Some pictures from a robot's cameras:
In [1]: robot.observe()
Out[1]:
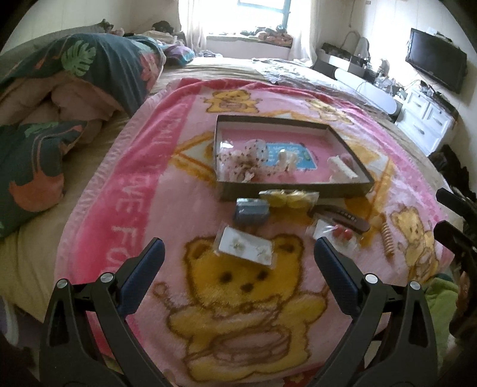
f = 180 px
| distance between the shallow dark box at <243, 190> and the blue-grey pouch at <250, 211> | 40 millimeters |
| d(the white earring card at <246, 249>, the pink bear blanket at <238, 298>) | 59 millimeters |
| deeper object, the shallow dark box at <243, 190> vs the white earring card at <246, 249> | the shallow dark box |
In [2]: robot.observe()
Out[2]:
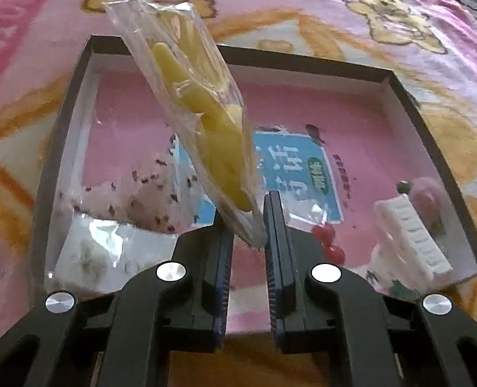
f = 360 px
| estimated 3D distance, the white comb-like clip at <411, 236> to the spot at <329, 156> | 103 millimeters |
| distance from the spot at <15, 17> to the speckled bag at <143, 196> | 275 millimeters |
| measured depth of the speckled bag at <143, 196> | 204 millimeters |
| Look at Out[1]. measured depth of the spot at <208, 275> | 193 millimeters |
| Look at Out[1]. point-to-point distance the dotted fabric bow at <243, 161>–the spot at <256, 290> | 201 millimeters |
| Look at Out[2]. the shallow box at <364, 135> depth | 323 millimeters |
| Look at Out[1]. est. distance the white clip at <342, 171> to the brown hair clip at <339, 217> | 98 millimeters |
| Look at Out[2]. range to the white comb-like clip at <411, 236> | 225 millimeters |
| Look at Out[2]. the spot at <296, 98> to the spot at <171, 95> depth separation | 226 millimeters |
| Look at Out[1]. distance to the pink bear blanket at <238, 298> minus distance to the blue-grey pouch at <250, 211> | -52 millimeters |
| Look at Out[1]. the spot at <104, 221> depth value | 225 millimeters |
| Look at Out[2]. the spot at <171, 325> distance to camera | 75 millimeters |
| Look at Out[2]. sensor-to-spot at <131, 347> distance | 63 millimeters |
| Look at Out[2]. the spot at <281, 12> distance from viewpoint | 415 millimeters |
